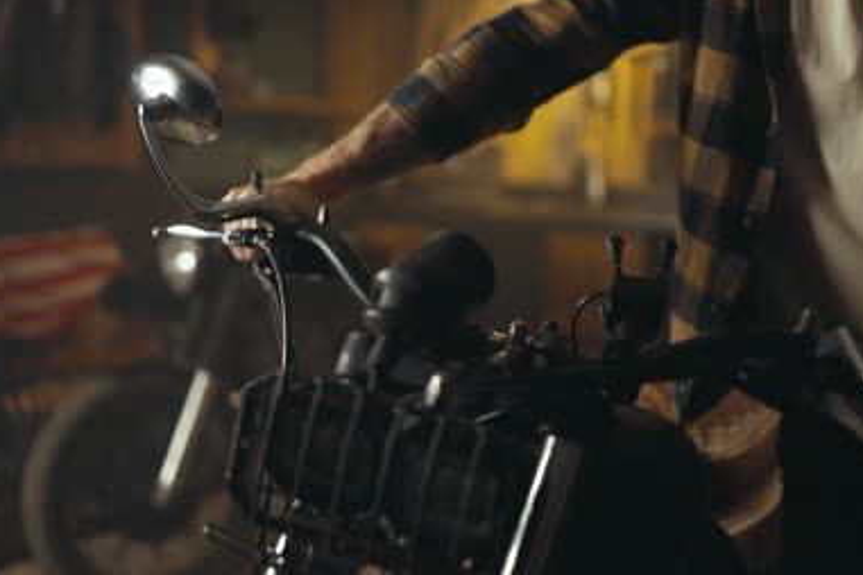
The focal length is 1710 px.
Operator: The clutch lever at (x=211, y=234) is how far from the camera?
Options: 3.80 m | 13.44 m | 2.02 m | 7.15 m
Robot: 2.02 m
